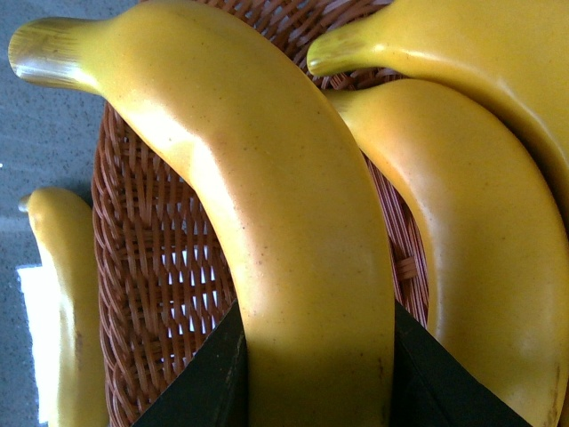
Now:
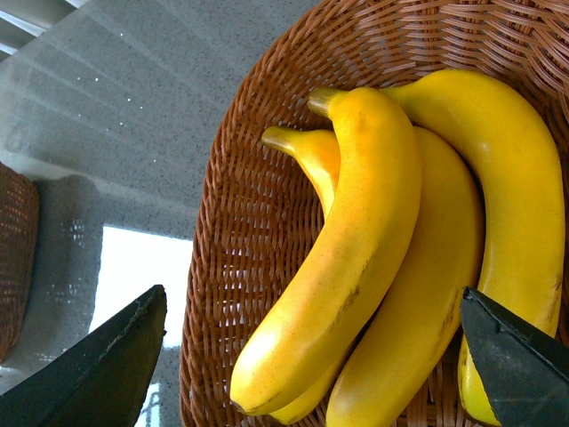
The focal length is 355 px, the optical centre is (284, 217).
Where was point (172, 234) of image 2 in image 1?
hidden
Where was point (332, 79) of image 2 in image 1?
hidden
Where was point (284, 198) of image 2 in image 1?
hidden
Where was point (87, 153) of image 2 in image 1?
out of view
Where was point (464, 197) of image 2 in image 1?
[527, 192]
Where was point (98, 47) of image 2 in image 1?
out of view
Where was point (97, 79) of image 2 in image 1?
out of view
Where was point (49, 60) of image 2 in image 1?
out of view
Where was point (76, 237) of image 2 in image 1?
out of view
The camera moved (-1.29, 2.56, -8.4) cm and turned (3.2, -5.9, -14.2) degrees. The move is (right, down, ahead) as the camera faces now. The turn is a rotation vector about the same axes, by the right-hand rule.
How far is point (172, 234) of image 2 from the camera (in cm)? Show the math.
Same point in image 1: hidden, so can't triangulate
Estimated depth ≈ 35.0 cm
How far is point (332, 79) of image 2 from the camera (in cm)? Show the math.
Same point in image 1: hidden, so can't triangulate
Estimated depth ≈ 24.7 cm
